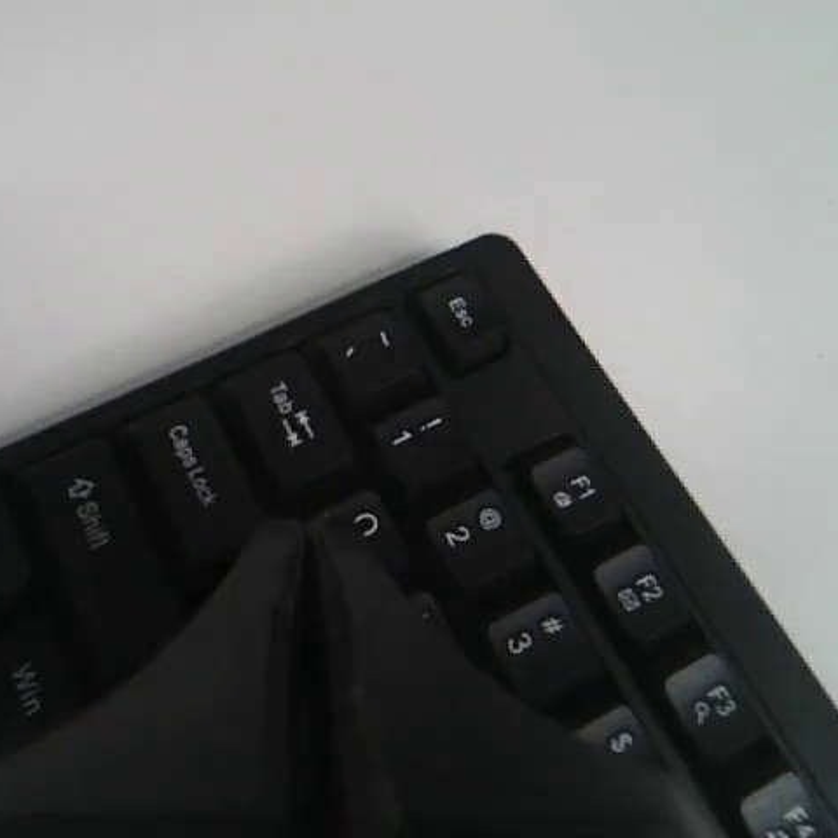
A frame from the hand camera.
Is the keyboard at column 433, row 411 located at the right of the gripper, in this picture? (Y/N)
Y.

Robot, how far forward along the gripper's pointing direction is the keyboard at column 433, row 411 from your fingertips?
39 millimeters.

